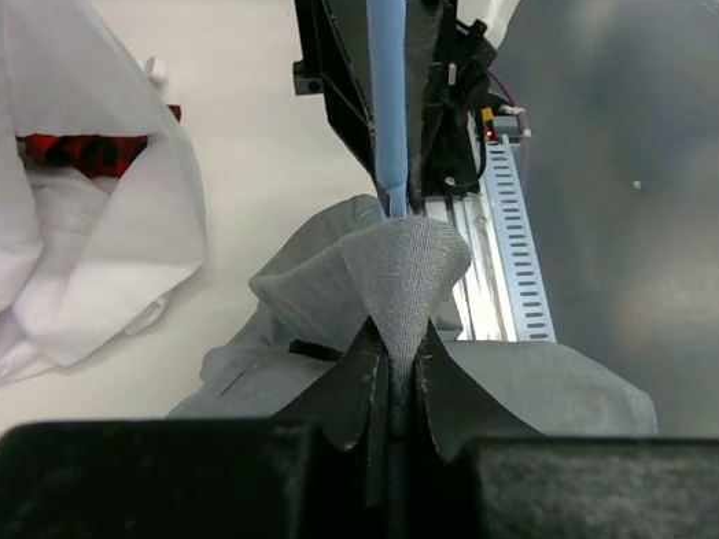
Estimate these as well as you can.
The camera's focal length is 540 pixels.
Calculate the distance from point (188, 486) to point (557, 178).
[A] 0.32 metres
[B] 1.19 metres
[C] 2.30 metres
[D] 0.61 metres
Answer:
[D]
Tell which is farther away: point (188, 486) or point (188, 148).
[A] point (188, 148)
[B] point (188, 486)
Answer:
[A]
From where this photo was taken, how far away is point (439, 113)?
[A] 0.10 metres
[B] 0.16 metres
[C] 0.26 metres
[D] 0.41 metres
Answer:
[C]
At what distance from the camera does point (288, 203) appear?
[A] 0.56 metres
[B] 0.96 metres
Answer:
[A]
